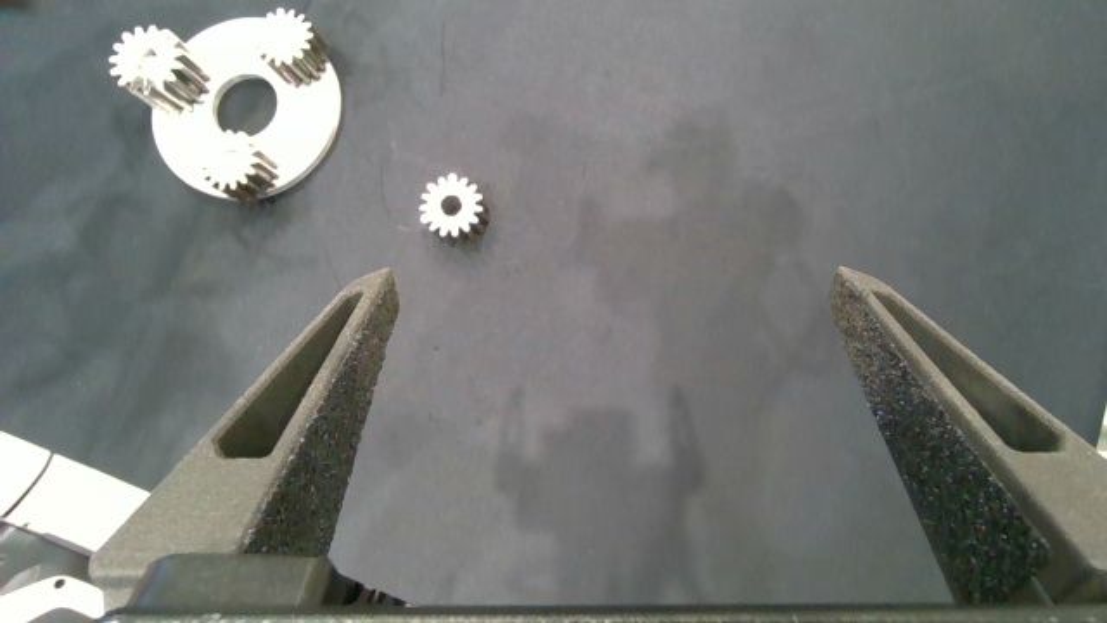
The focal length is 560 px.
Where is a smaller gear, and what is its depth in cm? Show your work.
Pixel: (455, 213)
Endpoints: (441, 177), (462, 241)
Size in pixels = sqrt((462 - 441)^2 + (241 - 177)^2) = 67 px
Physical size: about 4.5 cm
Depth = focal length * physical size / size in pixels = 560 * 4.5 / 67 = 37.6 cm
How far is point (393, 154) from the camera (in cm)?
40.6
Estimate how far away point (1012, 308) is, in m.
0.370
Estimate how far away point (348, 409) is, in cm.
9.8
